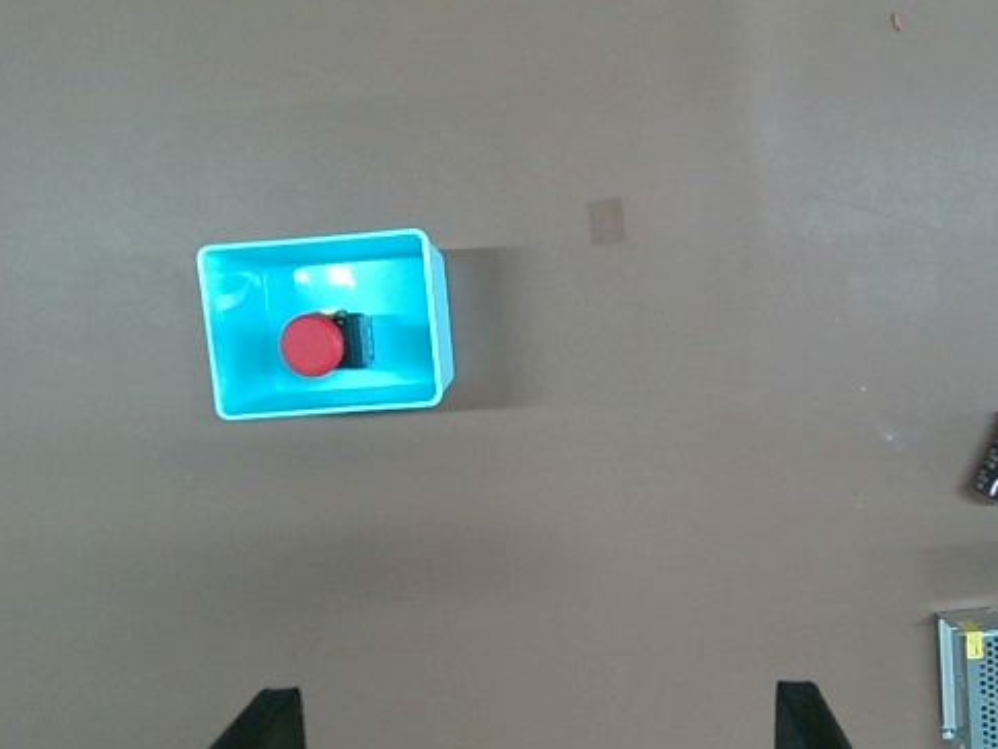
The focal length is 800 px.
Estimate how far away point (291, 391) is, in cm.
55.2
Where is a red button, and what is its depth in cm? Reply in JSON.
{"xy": [311, 340], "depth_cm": 47.9}
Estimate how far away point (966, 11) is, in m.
0.518
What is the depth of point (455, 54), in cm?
53.3
